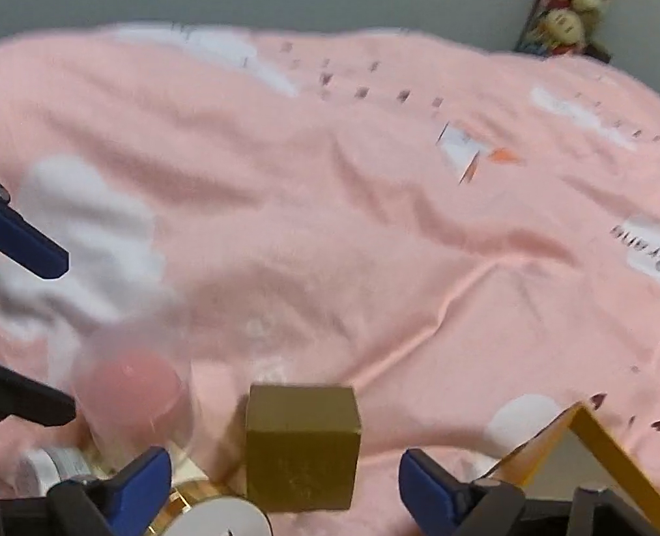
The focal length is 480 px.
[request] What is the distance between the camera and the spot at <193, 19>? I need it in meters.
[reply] about 1.182 meters
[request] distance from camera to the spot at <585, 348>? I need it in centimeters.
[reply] about 32.4 centimeters
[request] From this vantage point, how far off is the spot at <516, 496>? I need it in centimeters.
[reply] about 8.9 centimeters
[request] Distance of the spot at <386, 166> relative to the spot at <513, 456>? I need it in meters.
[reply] about 0.235 meters
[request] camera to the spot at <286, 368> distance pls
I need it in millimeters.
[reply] about 286 millimeters
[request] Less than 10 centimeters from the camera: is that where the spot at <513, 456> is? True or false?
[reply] false
